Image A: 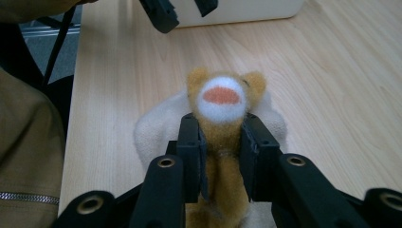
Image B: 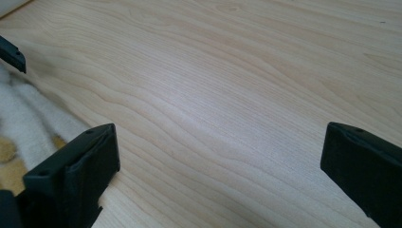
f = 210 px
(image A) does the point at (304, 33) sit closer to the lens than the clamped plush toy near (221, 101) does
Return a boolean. False
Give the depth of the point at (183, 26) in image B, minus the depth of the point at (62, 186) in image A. 5.0 centimeters.
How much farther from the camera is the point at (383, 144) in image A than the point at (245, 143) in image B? 7.0 centimeters.
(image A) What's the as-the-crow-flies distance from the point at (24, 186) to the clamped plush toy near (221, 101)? 24.8 centimeters.
